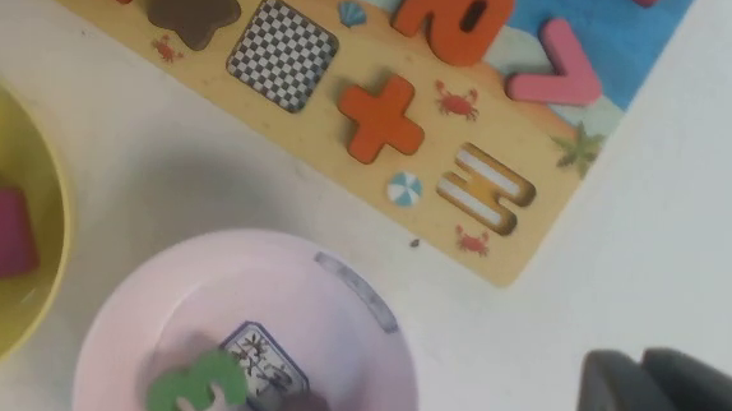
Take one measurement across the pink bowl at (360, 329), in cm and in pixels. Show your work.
Actual size ≈ 12.3 cm
Edge pixels: (74, 393), (416, 393)
Size in pixels = 416 − 74 = 342 px
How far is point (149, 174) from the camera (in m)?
0.319
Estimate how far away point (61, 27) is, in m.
0.317
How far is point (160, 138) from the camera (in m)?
0.318
